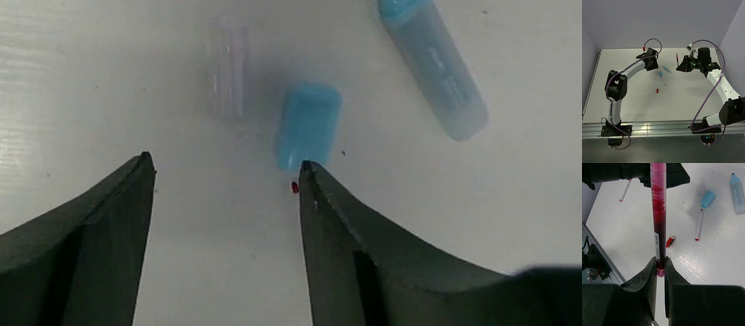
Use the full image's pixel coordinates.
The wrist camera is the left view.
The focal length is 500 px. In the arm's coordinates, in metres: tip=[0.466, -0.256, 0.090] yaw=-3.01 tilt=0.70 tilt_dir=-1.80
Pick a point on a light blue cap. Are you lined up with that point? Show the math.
Light blue cap: at (308, 126)
Spot straight below the gripper: (185, 111)
Offset right in the picture ≈ 0.052 m
Offset up in the picture ≈ -0.007 m
Picture right, in the arm's axes = (cos(yaw), sin(yaw)) = (cos(-3.01), sin(-3.01)) = (-0.991, -0.131)
Picture up, in the arm's axes = (-sin(yaw), cos(yaw)) = (0.131, -0.991)
Move = offset right × picture right + offset up × picture up = 0.052 × (-0.991, -0.131) + (-0.007) × (0.131, -0.991) = (-0.052, 0.000) m
New position = tip + move = (0.466, -0.256) + (-0.052, 0.000) = (0.414, -0.256) m
Length of the move = √((-0.052)² + 0.000²) = 0.052 m
Lined up (within 0.02 m)? 0.052 ≥ 0.02, so no
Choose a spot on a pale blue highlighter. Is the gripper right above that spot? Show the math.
Pale blue highlighter: at (428, 50)
Spot straight below the gripper: (185, 111)
Offset right in the picture ≈ 0.112 m
Offset up in the picture ≈ 0.025 m
Picture right, in the arm's axes = (cos(yaw), sin(yaw)) = (cos(-3.01), sin(-3.01)) = (-0.991, -0.131)
Picture up, in the arm's axes = (-sin(yaw), cos(yaw)) = (0.131, -0.991)
Move = offset right × picture right + offset up × picture up = 0.112 × (-0.991, -0.131) + 0.025 × (0.131, -0.991) = (-0.108, -0.039) m
New position = tip + move = (0.466, -0.256) + (-0.108, -0.039) = (0.358, -0.295) m
Length of the move = √((-0.108)² + (-0.039)²) = 0.115 m
Lined up (within 0.02 m)? 0.115 ≥ 0.02, so no
